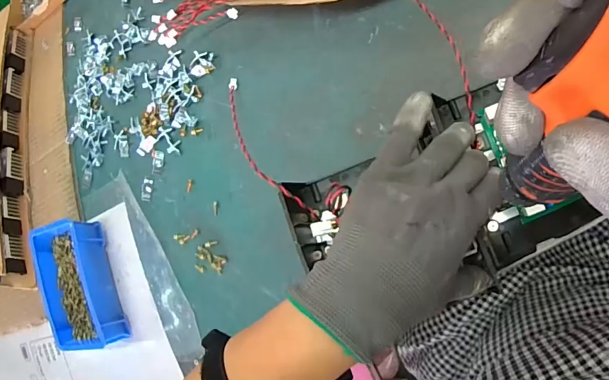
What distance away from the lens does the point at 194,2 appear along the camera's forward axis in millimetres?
415

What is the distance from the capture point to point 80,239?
1.476 feet

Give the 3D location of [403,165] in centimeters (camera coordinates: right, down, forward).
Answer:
(5.9, -1.5, 25.7)

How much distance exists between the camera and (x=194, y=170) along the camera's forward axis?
1.487 feet

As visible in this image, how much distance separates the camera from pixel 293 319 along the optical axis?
0.755 ft

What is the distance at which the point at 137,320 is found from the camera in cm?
47.2

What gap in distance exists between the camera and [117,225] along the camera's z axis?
493 mm

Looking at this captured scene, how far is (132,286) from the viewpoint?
1.564 feet

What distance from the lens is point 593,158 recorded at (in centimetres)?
9.2

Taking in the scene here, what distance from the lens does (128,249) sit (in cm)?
48.5
